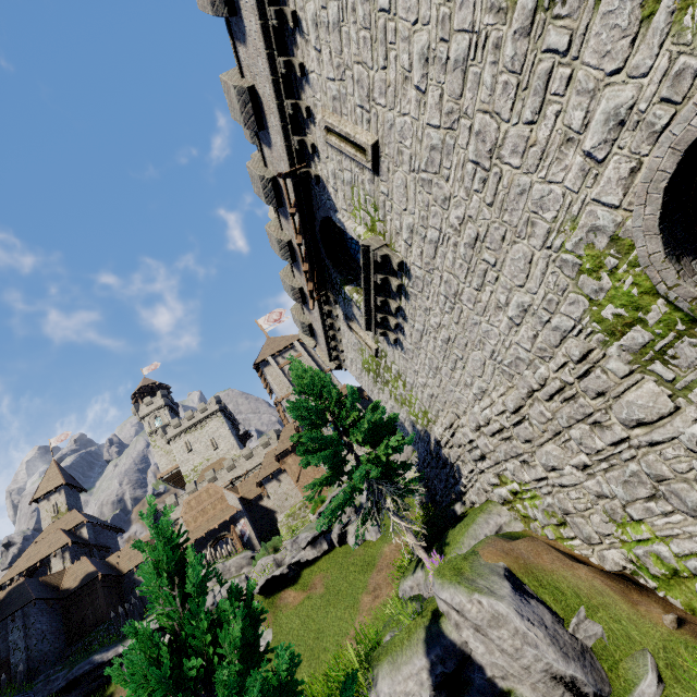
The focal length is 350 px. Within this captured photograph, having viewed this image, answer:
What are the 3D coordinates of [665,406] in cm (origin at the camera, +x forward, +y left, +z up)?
(557, -507, -93)

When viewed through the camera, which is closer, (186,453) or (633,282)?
(633,282)

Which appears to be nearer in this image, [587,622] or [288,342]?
[587,622]

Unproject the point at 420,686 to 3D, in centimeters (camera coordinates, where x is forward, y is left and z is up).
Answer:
(695, -144, -675)

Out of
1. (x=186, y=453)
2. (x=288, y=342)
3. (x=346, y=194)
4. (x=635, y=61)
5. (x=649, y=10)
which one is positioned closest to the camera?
(x=649, y=10)

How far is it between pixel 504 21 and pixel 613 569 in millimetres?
10157

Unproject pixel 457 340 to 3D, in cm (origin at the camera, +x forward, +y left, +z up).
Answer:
(980, -308, 23)

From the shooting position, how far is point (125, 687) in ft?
12.6

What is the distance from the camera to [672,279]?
15.3 feet

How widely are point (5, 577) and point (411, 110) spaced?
5027cm

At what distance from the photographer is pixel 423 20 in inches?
230

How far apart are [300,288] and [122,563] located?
34105 millimetres

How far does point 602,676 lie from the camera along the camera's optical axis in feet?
18.9

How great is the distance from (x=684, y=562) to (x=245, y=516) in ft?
117

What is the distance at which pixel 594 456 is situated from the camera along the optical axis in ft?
23.2

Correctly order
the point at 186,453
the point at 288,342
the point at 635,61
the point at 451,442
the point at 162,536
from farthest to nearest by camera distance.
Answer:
the point at 186,453 → the point at 288,342 → the point at 451,442 → the point at 162,536 → the point at 635,61

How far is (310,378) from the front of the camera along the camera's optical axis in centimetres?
1497

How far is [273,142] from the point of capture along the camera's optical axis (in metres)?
12.3

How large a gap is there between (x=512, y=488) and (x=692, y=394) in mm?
5594

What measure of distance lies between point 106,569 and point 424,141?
42328 millimetres

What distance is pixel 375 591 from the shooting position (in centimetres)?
1619

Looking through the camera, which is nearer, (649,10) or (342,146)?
(649,10)

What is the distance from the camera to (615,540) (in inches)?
283
